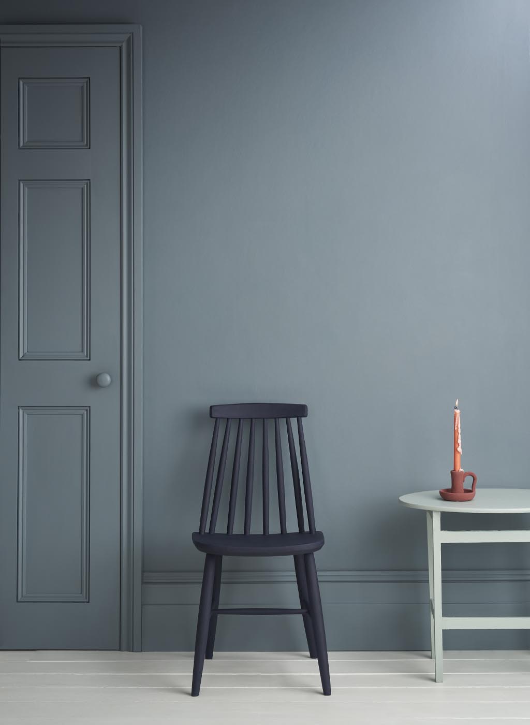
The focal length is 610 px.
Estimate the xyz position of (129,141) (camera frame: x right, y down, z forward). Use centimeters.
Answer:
(-52, -84, 233)

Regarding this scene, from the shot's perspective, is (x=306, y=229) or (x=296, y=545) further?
(x=306, y=229)

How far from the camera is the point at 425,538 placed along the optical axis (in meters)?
2.30

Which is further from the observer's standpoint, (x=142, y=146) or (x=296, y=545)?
(x=142, y=146)

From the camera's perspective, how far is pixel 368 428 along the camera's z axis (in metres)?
2.33

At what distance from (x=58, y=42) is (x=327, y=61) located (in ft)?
3.38

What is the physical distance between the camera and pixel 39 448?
2.32 metres

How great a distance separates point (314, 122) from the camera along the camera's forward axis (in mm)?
2342

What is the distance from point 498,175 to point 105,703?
2288 mm

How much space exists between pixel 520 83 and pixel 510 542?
1.75 m

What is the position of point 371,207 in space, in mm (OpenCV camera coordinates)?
(409, -592, 2340)

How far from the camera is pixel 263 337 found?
7.67 ft

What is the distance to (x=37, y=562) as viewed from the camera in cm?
230

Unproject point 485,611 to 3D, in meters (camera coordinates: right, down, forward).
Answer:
(0.82, 0.93, 2.28)

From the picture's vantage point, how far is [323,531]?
231 centimetres

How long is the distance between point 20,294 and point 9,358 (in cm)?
25

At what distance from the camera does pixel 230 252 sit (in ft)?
7.69

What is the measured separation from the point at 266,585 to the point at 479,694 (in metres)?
0.79

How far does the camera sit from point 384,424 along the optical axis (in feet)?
7.64

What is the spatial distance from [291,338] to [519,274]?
0.91 metres
